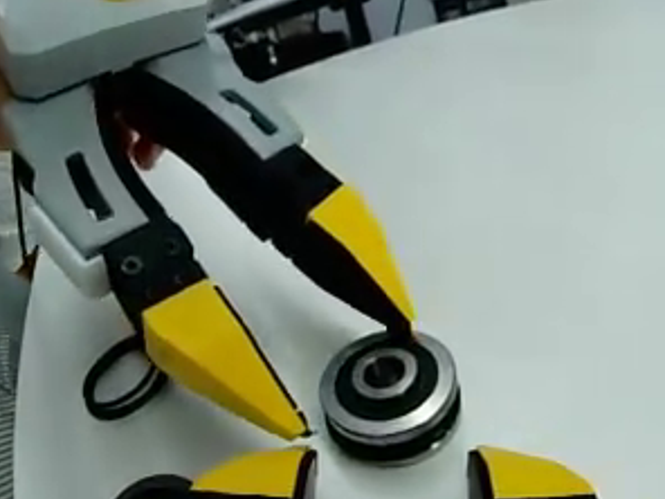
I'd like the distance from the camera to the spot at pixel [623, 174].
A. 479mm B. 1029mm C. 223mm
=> C. 223mm
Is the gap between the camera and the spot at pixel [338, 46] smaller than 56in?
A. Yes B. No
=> B. No
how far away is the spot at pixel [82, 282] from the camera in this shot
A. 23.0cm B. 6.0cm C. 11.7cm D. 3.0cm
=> C. 11.7cm
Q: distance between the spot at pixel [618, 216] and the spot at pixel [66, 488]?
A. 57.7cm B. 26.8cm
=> B. 26.8cm
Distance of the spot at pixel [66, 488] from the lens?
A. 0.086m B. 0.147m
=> B. 0.147m
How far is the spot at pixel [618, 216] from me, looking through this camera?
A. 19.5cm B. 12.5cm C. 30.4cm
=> A. 19.5cm
